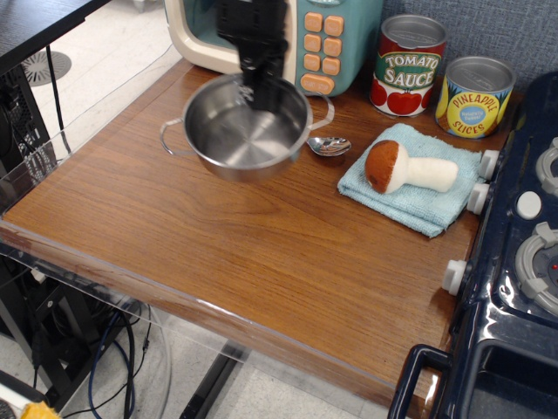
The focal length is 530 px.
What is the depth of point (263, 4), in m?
0.379
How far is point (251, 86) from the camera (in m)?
0.391
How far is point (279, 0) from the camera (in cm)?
37.9
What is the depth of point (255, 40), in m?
0.400
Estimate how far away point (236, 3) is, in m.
0.384
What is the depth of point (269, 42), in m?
0.399
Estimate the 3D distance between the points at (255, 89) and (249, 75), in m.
0.015
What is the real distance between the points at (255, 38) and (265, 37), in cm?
0.8
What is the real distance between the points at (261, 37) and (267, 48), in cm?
1.1
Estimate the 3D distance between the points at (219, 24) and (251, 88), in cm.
5.7
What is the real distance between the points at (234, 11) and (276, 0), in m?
0.034
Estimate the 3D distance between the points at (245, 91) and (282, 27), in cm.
6.3
